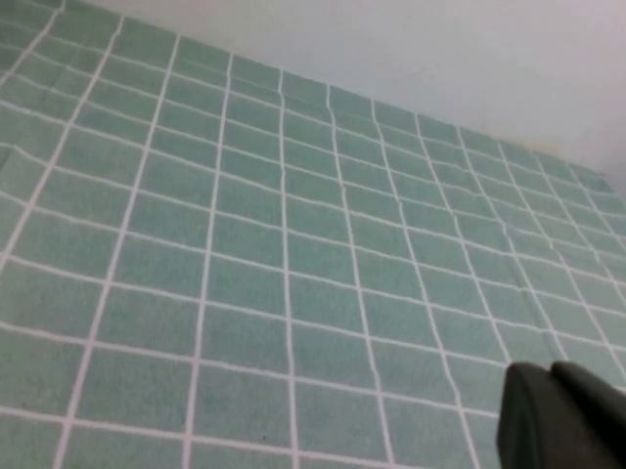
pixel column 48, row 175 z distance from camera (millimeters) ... 329
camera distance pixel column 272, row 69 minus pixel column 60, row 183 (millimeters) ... 213
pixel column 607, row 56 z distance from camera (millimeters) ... 576
